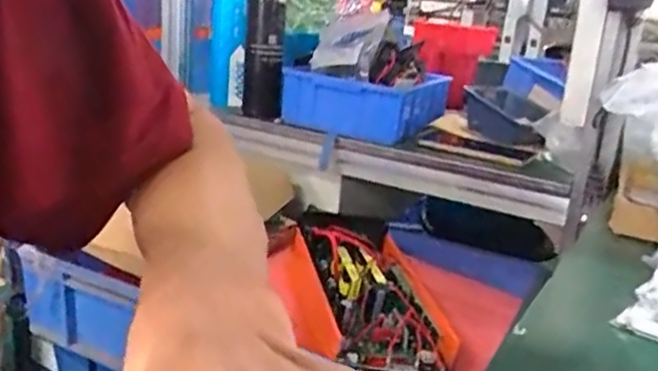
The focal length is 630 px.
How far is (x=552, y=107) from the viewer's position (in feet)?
3.207

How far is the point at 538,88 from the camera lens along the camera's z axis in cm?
99.7

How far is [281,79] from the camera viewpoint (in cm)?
98.9

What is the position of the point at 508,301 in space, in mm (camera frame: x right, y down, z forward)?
(263, 170, 927)

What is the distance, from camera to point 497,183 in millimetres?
880

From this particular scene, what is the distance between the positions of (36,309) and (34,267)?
63 millimetres

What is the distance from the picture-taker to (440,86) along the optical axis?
1.084 m

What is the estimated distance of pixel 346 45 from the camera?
95.2cm

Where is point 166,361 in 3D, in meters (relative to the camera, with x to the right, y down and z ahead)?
(-0.048, 0.052, 0.189)

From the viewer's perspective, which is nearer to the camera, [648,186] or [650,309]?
[650,309]

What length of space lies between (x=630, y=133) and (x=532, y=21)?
169.9 centimetres

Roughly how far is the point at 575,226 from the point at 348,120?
34.7 centimetres

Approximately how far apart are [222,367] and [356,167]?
79.4 centimetres

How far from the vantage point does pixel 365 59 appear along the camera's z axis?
933 millimetres

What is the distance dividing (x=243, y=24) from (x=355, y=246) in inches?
16.69

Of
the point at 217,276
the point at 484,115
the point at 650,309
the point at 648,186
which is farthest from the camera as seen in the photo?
the point at 484,115

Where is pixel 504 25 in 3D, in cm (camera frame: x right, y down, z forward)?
(67.0, -60.9, 241.6)

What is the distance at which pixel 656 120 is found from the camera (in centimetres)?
50.3

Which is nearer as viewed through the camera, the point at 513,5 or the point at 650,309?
the point at 650,309

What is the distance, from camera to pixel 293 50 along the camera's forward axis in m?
1.014

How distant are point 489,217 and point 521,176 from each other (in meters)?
0.087

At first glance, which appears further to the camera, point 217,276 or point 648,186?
point 648,186

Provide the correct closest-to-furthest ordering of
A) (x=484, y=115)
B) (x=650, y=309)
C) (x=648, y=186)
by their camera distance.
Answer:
(x=650, y=309) < (x=648, y=186) < (x=484, y=115)
